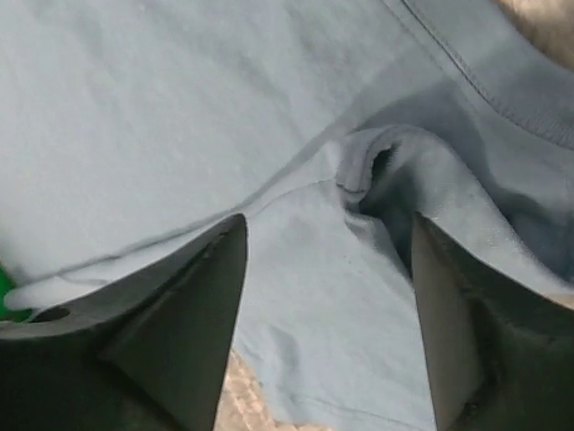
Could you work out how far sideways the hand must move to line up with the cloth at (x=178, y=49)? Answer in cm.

Left 7.7 cm.

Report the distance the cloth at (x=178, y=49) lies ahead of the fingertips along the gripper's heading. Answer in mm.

Approx. 114 mm.

